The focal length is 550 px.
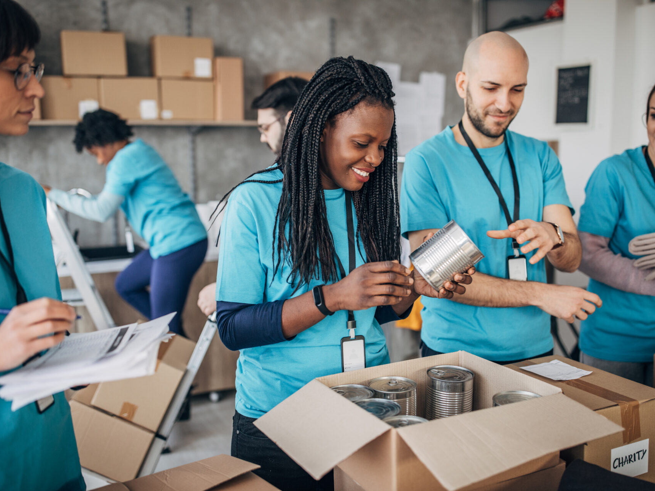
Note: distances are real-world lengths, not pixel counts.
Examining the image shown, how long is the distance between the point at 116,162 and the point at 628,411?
249cm

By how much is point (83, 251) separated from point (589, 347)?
9.65 ft

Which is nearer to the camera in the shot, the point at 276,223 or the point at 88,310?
the point at 276,223

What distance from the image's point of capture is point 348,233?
118cm

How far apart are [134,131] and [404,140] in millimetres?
2287

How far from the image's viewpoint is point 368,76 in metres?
1.12

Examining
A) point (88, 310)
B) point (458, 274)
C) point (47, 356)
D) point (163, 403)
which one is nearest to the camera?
point (47, 356)

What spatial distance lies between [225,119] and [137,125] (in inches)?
26.5

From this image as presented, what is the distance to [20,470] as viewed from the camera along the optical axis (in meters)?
0.87

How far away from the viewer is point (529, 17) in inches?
165

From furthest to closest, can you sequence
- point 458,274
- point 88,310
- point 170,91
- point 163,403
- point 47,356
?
point 170,91, point 88,310, point 163,403, point 458,274, point 47,356

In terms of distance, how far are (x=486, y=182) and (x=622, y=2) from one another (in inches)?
105

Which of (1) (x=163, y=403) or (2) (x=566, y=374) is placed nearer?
(2) (x=566, y=374)

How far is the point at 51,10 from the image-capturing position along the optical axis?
3654 mm

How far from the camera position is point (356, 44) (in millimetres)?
4701

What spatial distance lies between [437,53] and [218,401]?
11.8 feet

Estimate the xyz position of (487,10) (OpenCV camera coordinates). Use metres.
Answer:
(1.44, -2.12, 4.93)

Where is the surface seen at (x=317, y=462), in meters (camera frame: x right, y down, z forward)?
(-0.01, 0.31, 0.80)

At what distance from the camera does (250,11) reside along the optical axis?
4.23 metres

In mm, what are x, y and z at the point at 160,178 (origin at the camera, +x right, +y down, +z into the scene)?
(-877, -351, 2888)

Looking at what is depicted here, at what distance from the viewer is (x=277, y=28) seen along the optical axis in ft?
14.3

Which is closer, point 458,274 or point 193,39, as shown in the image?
point 458,274

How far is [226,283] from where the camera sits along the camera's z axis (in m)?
1.07
